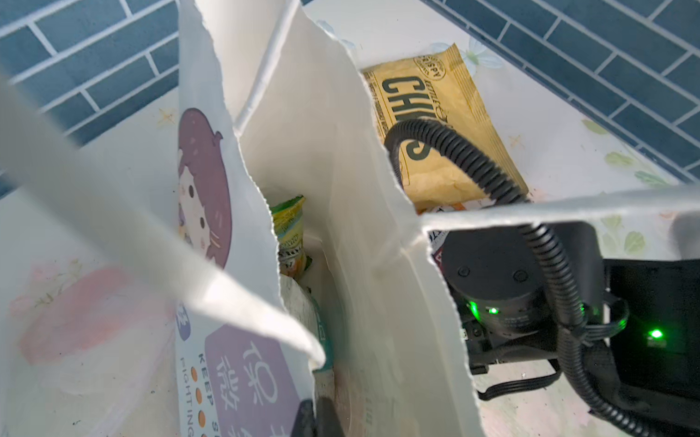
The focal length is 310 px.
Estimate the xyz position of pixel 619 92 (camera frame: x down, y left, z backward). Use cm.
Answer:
(-18.1, -41.1, -54.4)

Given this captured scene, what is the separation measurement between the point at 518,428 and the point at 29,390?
1.627 feet

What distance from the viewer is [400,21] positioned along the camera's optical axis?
1.822 ft

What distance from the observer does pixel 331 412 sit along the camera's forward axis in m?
0.083

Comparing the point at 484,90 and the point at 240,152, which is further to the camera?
the point at 484,90

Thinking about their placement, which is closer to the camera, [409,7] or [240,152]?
[240,152]

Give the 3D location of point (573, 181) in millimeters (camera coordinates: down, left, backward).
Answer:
(-46, -302, -469)

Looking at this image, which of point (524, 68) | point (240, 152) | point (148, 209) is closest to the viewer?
point (240, 152)

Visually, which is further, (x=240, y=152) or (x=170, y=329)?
(x=170, y=329)

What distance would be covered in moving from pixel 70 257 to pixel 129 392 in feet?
0.540

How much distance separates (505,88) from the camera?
52.4 cm

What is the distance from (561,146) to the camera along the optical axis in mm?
491

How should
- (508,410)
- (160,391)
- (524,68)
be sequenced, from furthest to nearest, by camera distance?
1. (524,68)
2. (508,410)
3. (160,391)

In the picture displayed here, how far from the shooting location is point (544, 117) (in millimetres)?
510

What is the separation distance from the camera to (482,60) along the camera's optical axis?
0.543 metres

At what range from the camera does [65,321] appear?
0.297 meters

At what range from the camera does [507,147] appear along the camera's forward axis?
476 millimetres

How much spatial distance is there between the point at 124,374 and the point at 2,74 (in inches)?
12.51

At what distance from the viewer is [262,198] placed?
0.090 metres

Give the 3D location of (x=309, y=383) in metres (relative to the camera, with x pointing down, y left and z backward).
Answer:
(0.044, 0.012, -0.086)

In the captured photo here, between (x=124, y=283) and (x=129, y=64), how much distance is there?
0.268 meters

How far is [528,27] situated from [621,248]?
0.363m

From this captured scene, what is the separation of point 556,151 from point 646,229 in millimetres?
141
